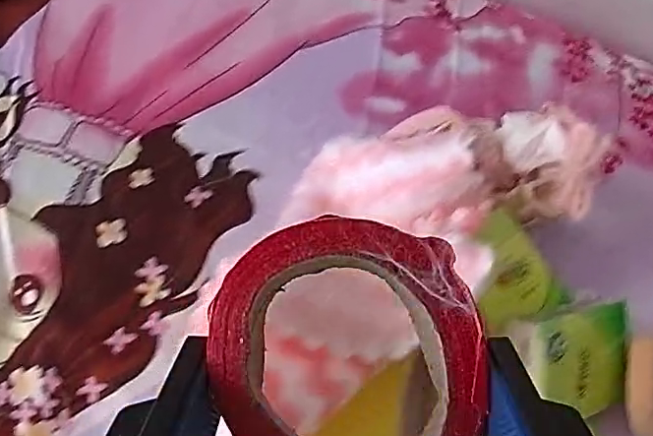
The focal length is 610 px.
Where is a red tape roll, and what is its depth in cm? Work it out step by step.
Position in the image: (419, 269)
Endpoints: (207, 362), (485, 362)
Size in the image = 485 - 207 = 278 px
Physical size ≈ 5.2 cm
Distance = focal length × physical size / size in the image = 610 × 5.2 / 278 = 11.4 cm
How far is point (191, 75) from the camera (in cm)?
31.2
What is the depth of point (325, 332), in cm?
18.2
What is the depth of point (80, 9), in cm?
32.7
